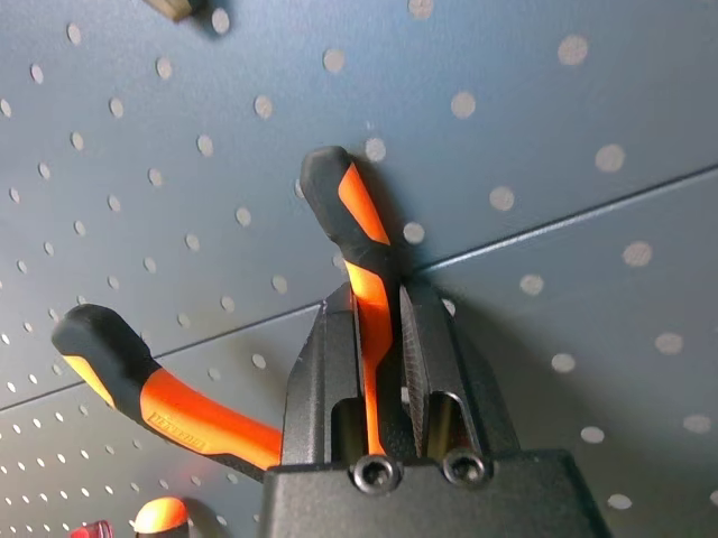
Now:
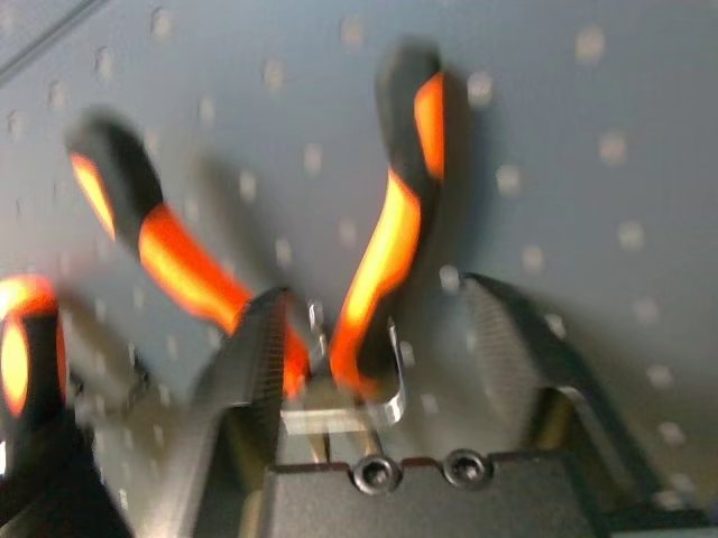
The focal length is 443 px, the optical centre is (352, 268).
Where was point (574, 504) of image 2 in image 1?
on the gripper
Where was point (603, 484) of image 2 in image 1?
on the gripper
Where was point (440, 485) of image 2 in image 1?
on the gripper
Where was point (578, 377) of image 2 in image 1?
on the gripper
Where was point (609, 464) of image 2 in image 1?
on the gripper
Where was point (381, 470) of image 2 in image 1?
on the gripper
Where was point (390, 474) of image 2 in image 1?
on the gripper
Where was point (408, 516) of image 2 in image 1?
on the gripper
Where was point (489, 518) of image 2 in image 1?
on the gripper
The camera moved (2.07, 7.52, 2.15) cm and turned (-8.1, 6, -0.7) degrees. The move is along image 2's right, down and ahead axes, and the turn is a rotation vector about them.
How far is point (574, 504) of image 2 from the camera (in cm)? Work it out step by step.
Same point in image 1: it moves with the camera, so can't triangulate
Estimated depth ≈ 6.6 cm
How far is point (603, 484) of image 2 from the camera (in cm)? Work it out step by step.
Same point in image 1: it moves with the camera, so can't triangulate
Estimated depth ≈ 8.1 cm
